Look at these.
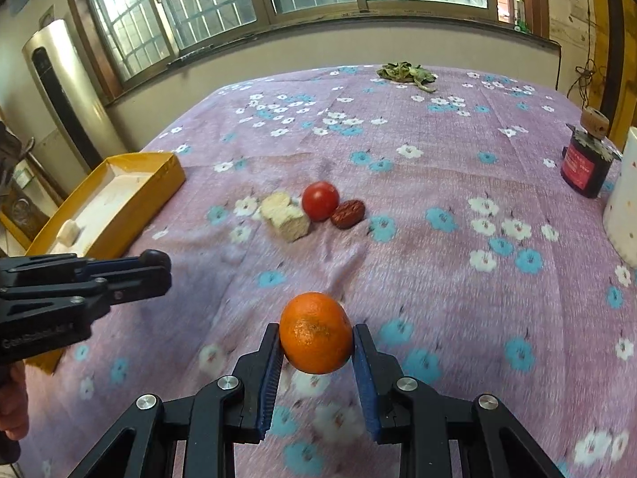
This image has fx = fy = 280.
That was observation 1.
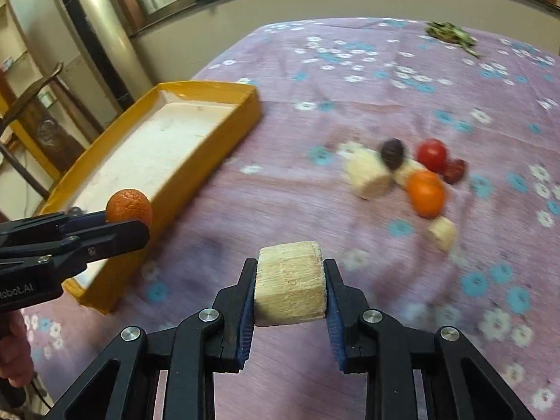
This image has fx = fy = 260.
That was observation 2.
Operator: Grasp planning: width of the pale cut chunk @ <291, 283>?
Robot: ~27 mm
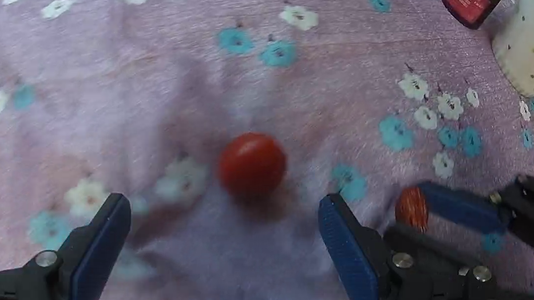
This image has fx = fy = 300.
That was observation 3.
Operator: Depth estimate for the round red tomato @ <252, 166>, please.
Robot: ~126 mm
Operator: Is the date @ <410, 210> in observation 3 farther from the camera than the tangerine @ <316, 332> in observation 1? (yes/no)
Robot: yes
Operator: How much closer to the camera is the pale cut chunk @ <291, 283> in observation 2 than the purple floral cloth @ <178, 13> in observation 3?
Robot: 106 mm
